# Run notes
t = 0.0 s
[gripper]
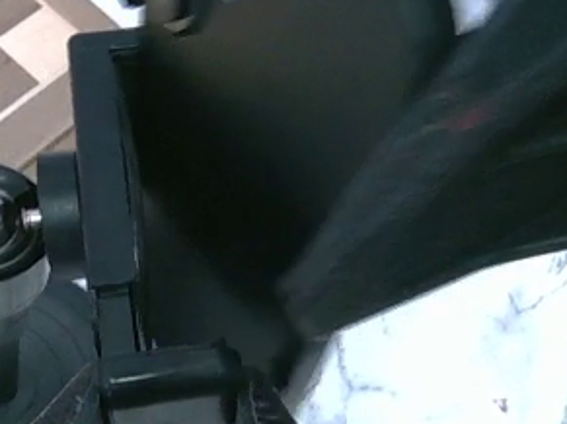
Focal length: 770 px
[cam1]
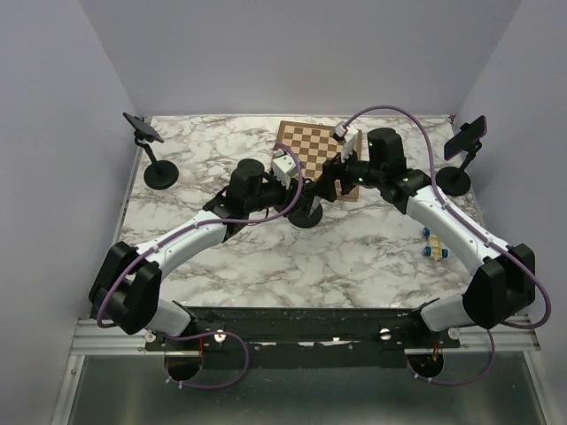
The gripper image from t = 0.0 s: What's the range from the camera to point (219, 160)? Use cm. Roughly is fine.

The depth of point (219, 160) is 13 cm.

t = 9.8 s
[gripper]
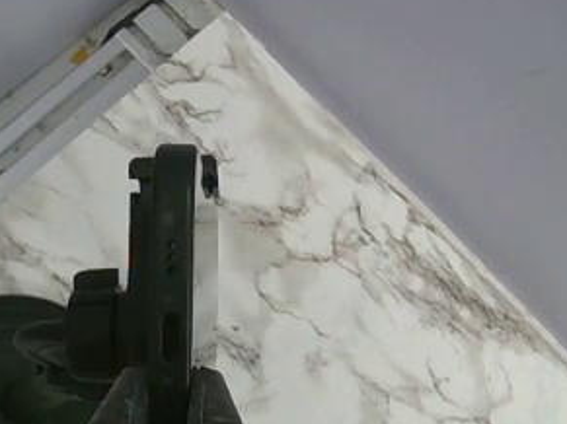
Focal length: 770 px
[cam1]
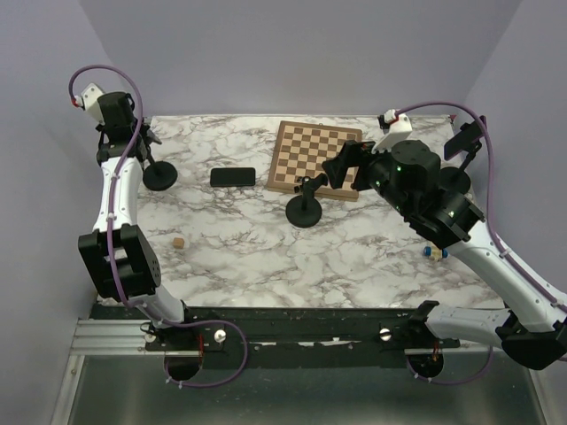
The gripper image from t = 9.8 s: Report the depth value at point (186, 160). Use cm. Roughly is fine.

The distance between the lens and point (186, 160) is 14 cm.

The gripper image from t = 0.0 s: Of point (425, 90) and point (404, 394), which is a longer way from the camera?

For point (425, 90) versus point (404, 394), the deeper object is point (404, 394).

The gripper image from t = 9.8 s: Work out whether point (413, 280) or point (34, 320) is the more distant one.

Seen from the camera, of point (413, 280) and point (34, 320) the further one is point (413, 280).

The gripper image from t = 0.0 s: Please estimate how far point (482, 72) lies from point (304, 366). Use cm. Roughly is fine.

The real-world distance between point (482, 72) and point (304, 366) is approximately 7 cm.

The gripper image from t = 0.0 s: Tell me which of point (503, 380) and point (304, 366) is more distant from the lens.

Comparing point (304, 366) and point (503, 380), the more distant object is point (503, 380).

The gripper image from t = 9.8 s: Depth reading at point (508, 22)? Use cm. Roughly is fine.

The camera is separated from point (508, 22) by 42 cm.

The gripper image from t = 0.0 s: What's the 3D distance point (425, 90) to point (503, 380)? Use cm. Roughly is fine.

Point (425, 90) and point (503, 380) are 31 cm apart.

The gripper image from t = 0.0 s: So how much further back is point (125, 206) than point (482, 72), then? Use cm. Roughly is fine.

The depth of point (125, 206) minus the depth of point (482, 72) comes out to 5 cm.

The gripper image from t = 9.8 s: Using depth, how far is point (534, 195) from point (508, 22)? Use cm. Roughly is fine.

The segment joining point (534, 195) and point (508, 22) has a length of 12 cm.

